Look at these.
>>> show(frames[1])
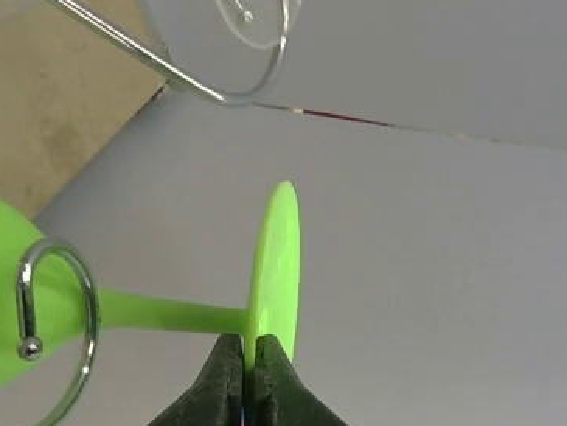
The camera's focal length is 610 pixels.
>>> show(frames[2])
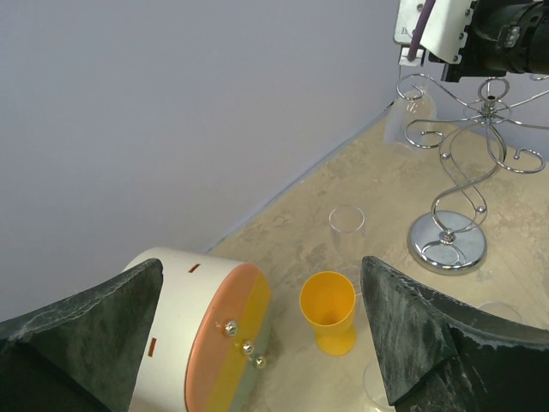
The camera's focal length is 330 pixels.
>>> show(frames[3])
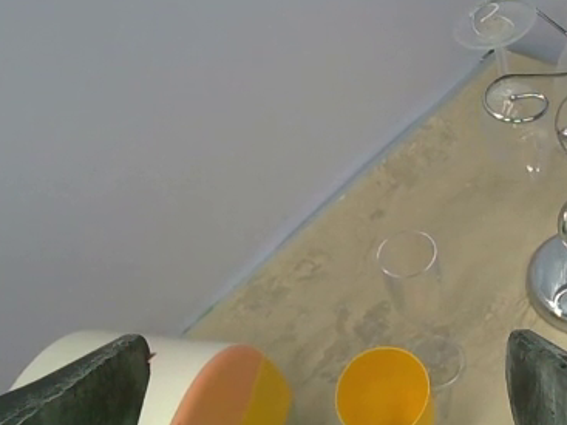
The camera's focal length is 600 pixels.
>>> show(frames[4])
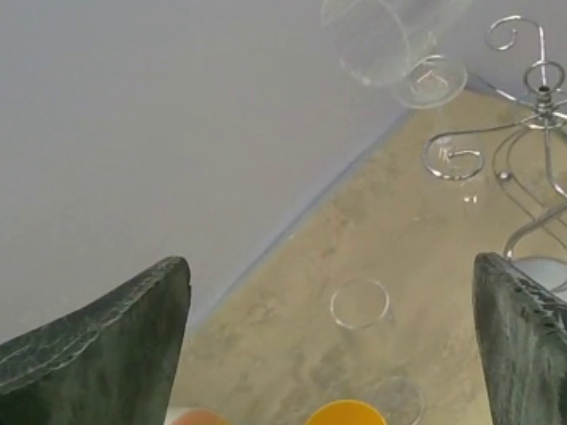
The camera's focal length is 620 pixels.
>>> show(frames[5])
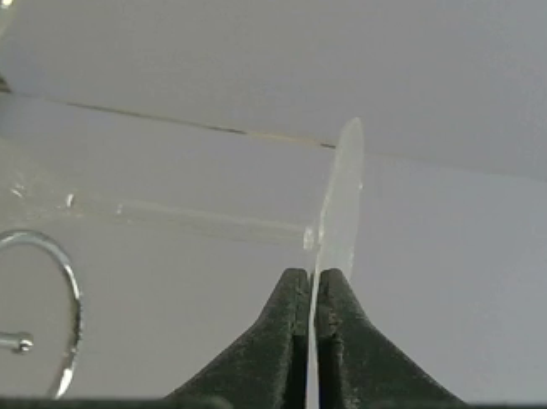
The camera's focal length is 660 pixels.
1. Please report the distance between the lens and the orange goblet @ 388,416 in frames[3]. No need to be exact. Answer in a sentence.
The camera is 56 cm from the orange goblet @ 388,416 in frames[3].
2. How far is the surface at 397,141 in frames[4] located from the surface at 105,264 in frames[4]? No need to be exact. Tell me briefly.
approx 50 cm
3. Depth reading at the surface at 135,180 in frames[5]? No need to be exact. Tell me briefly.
The surface at 135,180 in frames[5] sits about 59 cm away.
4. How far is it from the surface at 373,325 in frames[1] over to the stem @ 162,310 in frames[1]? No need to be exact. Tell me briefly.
Roughly 32 cm in a straight line.
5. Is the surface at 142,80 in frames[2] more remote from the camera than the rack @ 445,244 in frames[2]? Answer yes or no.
no
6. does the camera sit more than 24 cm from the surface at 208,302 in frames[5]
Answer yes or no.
yes
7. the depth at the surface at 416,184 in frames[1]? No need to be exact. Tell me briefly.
Around 56 cm.
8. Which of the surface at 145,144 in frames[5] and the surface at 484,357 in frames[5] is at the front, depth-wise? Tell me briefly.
The surface at 484,357 in frames[5] is nearer.
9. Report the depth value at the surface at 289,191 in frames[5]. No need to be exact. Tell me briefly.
Somewhere near 57 cm.
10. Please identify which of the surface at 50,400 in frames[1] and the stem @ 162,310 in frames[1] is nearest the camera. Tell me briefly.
Should be the stem @ 162,310 in frames[1].
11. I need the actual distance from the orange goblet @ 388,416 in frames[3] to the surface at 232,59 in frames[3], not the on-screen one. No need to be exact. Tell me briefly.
Close to 44 cm.
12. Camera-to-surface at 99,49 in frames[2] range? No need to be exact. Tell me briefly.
It's 47 cm away.
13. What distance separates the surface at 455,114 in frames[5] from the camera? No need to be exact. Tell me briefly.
Depth: 53 cm.
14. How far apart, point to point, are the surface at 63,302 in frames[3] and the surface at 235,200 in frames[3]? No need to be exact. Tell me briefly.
About 24 cm, straight-line.
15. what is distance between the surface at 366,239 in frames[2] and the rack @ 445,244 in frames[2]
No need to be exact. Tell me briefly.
Estimated: 16 cm.
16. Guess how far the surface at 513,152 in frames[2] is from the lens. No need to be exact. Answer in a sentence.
The camera is 80 cm from the surface at 513,152 in frames[2].
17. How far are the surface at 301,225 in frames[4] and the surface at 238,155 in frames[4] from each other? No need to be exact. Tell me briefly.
roughly 16 cm
